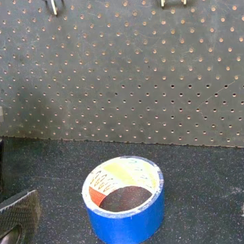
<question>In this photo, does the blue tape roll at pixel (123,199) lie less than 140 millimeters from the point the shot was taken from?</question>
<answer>nope</answer>
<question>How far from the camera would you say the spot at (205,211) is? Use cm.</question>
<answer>25.4</answer>
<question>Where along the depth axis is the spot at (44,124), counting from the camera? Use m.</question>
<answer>0.426</answer>
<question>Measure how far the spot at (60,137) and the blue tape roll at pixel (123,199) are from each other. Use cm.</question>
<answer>19.7</answer>
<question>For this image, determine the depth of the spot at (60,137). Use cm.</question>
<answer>43.0</answer>
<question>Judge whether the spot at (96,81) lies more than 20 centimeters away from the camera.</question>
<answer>yep</answer>
